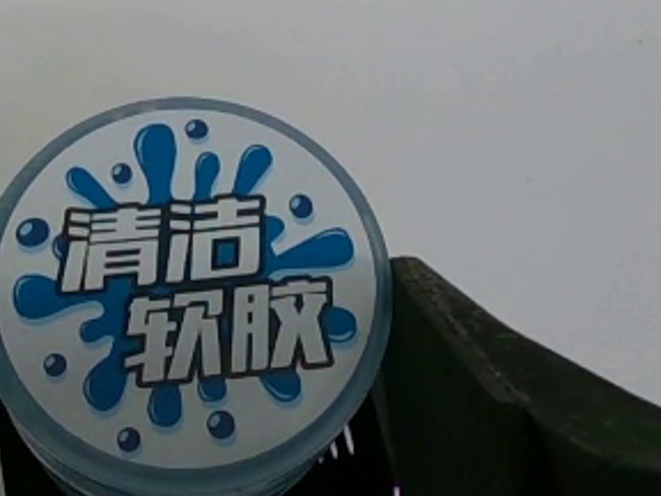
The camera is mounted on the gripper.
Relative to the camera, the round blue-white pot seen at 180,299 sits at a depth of 12.1 cm.
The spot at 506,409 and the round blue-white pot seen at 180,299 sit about 5.1 cm from each other.
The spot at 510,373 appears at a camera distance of 9.7 cm.
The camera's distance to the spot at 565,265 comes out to 35.8 cm.
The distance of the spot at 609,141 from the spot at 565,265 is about 6.1 cm.
